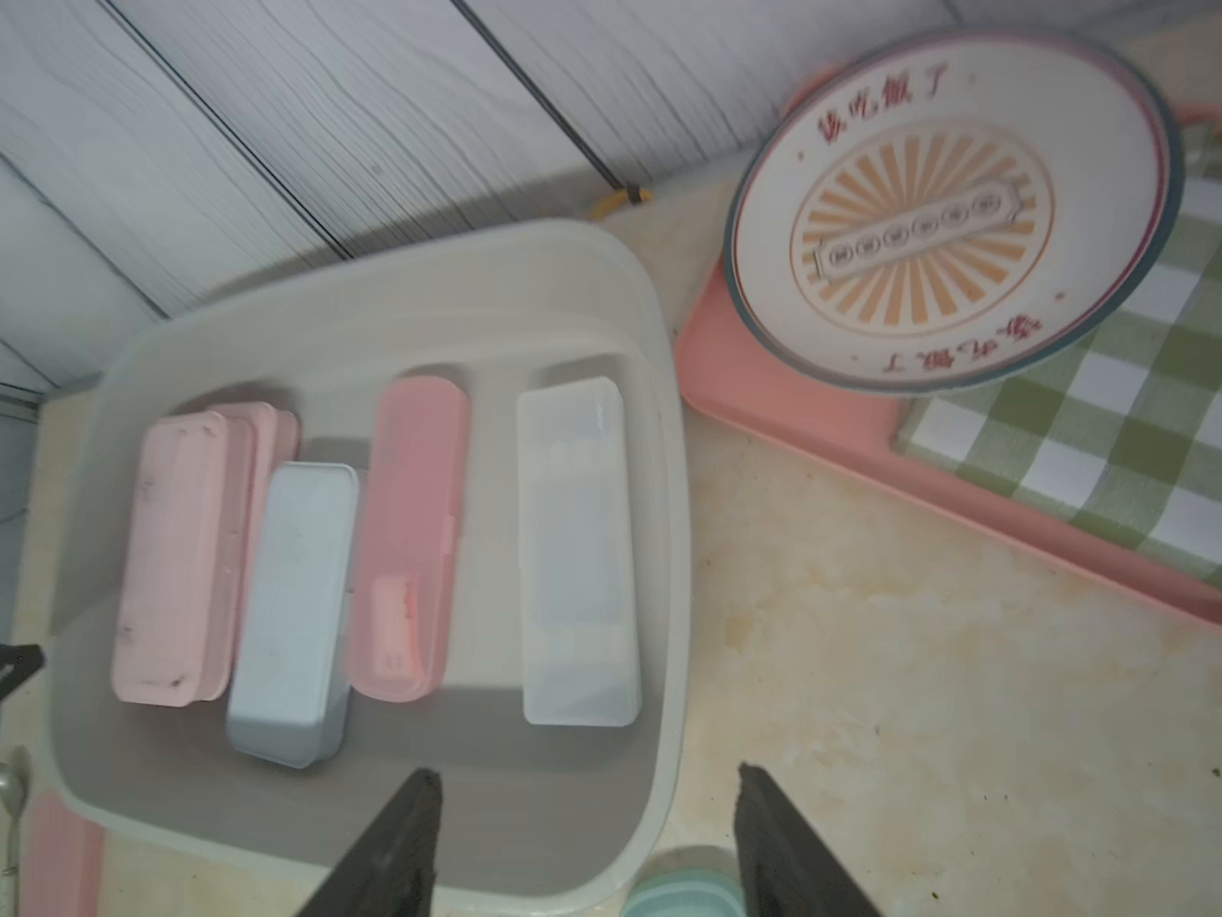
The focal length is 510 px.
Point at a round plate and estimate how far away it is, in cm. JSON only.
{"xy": [929, 221], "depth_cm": 29.1}
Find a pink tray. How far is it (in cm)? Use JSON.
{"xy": [780, 396], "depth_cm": 31.4}
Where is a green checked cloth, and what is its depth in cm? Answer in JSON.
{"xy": [1178, 414], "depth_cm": 23.5}
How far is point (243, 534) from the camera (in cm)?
41.0
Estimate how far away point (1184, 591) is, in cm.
23.3
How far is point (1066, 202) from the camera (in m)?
0.26
